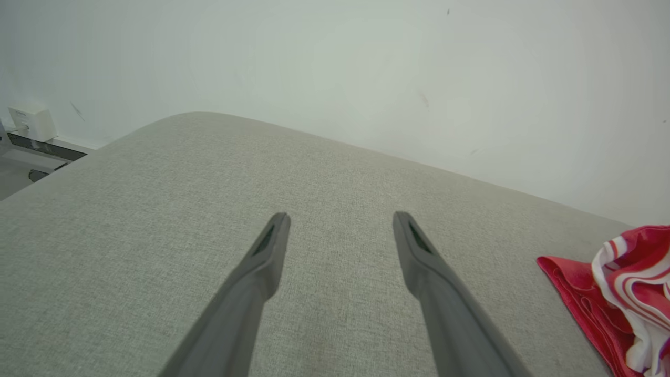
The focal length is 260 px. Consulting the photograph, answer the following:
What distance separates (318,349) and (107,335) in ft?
0.414

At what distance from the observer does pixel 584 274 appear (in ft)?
0.832

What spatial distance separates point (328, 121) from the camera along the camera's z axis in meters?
0.622

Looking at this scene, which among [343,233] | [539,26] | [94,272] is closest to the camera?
[94,272]

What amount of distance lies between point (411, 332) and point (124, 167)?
1.069 feet

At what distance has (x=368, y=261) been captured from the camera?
229mm

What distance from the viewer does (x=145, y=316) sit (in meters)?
0.160

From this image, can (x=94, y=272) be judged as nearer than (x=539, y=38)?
Yes

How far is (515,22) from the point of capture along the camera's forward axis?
0.472m

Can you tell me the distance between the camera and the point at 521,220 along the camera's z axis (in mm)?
349

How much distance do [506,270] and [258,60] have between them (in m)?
0.594

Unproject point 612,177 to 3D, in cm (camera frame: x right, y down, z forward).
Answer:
(69.0, -2.5, 61.4)

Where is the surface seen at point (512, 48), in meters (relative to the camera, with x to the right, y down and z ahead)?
(0.353, -0.279, 0.496)

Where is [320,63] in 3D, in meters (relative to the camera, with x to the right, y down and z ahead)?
(-0.033, -0.273, 0.555)

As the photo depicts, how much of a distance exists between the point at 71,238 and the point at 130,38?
2.055 ft

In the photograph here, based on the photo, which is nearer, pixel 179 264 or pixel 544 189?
pixel 179 264

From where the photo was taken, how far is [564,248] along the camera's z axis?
0.314m

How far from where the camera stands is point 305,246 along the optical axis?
0.746ft

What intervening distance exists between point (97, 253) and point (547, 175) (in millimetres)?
838

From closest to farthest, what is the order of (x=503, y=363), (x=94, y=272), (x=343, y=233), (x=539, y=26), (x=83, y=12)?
1. (x=503, y=363)
2. (x=94, y=272)
3. (x=343, y=233)
4. (x=539, y=26)
5. (x=83, y=12)

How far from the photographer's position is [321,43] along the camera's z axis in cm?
53.5

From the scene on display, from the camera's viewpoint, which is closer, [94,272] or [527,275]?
[94,272]

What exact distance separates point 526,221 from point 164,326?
415mm
